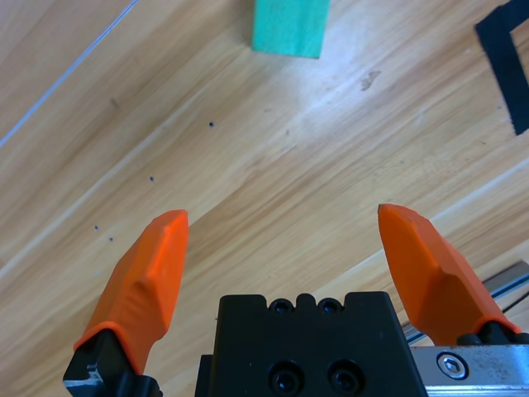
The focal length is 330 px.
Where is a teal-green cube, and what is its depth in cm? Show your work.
Position in the image: (289, 27)
Edges: (252, 24), (325, 29)
Size in the image = √((325 - 252)² + (29 - 24)²) = 73 px
True size ≈ 4.1 cm
Depth = focal length × true size / size in the image = 330 × 4.1 / 73 = 18.5 cm
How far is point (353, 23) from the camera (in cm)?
22.1
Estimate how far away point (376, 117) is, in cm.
25.3
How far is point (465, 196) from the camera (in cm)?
29.5
